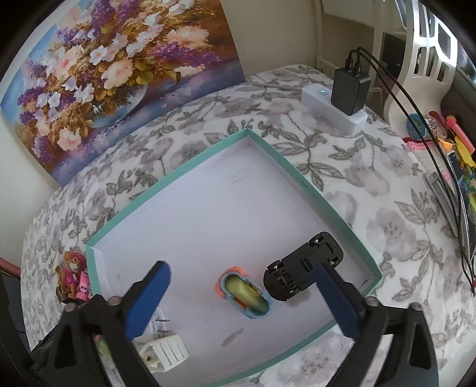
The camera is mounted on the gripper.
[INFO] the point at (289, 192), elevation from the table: 0 millimetres
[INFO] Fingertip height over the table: 58 millimetres
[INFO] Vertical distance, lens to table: 188 millimetres
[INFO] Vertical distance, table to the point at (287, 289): 26 millimetres
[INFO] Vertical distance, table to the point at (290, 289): 26 millimetres
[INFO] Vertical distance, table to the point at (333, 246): 29 millimetres
